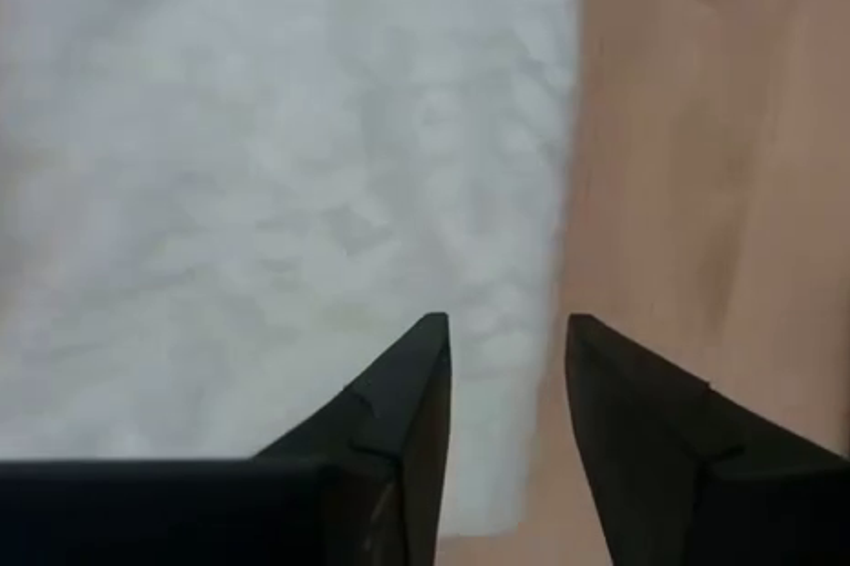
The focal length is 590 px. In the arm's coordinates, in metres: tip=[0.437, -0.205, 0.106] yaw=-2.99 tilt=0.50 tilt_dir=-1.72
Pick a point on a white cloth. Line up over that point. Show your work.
White cloth: at (223, 103)
Where the gripper would land: (449, 335)
Error right in the picture ~ -0.078 m
Error up in the picture ~ 0.079 m
Picture right, in the arm's axes = (cos(yaw), sin(yaw)) = (cos(-2.99), sin(-2.99)) = (-0.989, -0.151)
Picture up, in the arm's axes = (-sin(yaw), cos(yaw)) = (0.151, -0.989)
Move = error right * picture right + error up * picture up = -0.078 * (-0.989, -0.151) + 0.079 * (0.151, -0.989) = (0.089, -0.066) m
New position = tip + move = (0.437, -0.205) + (0.089, -0.066) = (0.526, -0.271) m
Length of the move = sqrt(0.089**2 + (-0.066)**2) = 0.111 m
Lined up before moving (within 0.02 m)? 0.111 >= 0.02, so no
